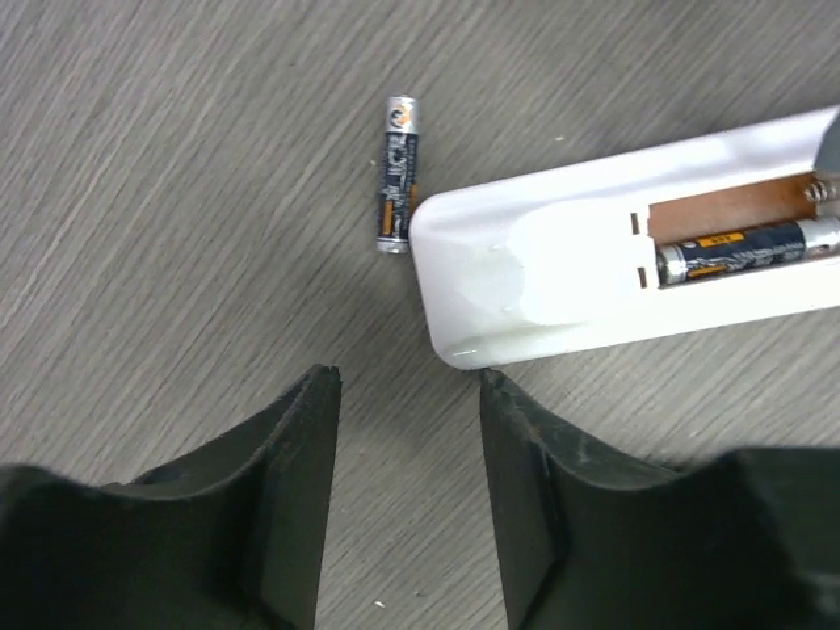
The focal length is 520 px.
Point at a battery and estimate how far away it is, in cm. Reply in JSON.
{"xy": [398, 193], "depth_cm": 14.1}
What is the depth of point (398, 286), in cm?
15.5
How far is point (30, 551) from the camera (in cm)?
3.4
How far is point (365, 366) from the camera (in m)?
0.160
